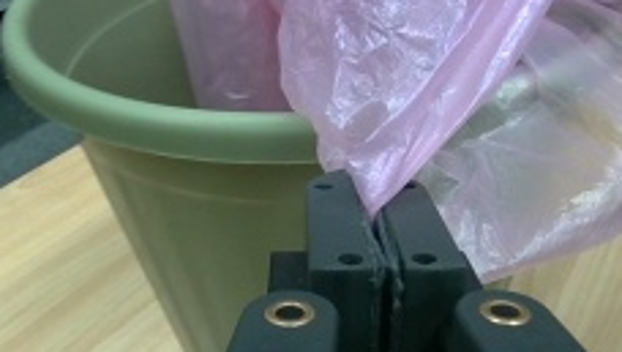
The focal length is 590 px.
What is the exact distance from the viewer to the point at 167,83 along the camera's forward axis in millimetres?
297

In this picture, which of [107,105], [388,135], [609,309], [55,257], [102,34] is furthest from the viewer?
[55,257]

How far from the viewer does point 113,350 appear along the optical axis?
32.9cm

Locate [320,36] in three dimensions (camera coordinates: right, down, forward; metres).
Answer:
(0.002, -0.029, 0.125)

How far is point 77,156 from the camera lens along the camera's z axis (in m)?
0.49

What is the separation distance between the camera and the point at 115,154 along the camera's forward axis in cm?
17.4

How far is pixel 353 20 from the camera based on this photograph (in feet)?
0.41

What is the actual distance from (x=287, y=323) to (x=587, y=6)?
10.2 cm

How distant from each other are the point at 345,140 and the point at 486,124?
28mm

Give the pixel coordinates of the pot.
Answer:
[143, 91]

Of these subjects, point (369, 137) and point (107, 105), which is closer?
point (369, 137)

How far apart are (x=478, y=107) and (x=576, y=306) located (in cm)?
26.1

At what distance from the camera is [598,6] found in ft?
0.43

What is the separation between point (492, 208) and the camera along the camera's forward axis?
108 millimetres

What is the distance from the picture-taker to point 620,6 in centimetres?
13.3

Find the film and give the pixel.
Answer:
[555,50]

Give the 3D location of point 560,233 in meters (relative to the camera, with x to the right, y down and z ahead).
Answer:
(0.046, 0.011, 0.107)

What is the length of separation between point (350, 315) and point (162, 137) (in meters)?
0.08

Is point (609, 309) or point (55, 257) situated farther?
point (55, 257)
